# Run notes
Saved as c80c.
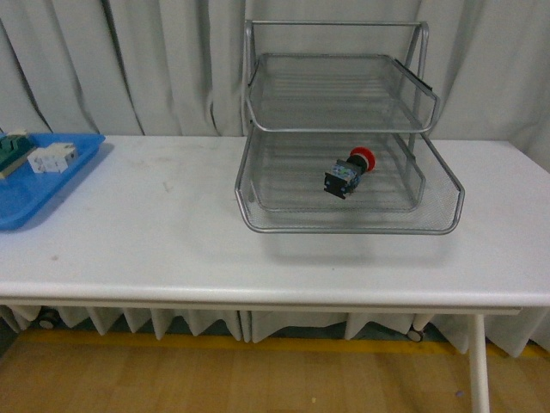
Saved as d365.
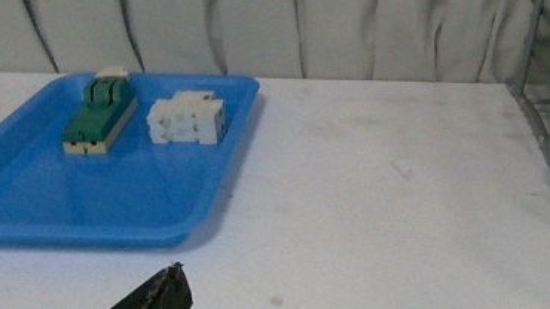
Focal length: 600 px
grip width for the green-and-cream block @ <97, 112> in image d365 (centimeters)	5.5
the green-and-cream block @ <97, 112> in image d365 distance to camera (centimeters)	66.0
